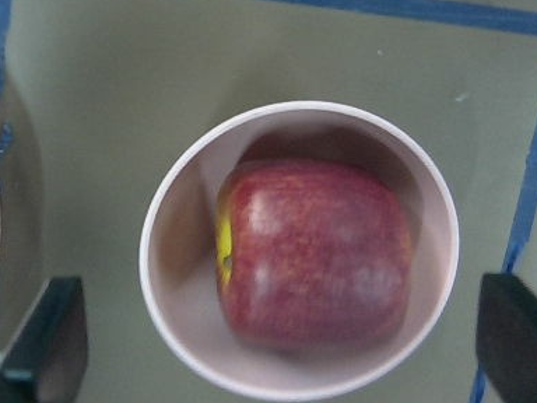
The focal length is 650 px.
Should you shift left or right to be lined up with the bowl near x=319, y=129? right
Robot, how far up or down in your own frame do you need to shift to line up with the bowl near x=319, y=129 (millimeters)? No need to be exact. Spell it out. up: eighteen millimetres
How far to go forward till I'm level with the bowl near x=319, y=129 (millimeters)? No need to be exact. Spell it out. one hundred nine millimetres
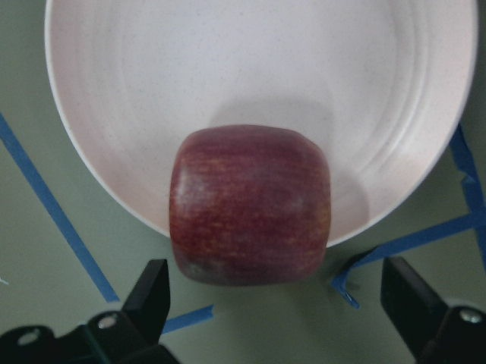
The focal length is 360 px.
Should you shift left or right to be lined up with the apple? left
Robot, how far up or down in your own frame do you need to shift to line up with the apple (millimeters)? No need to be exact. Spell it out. up: thirty-five millimetres
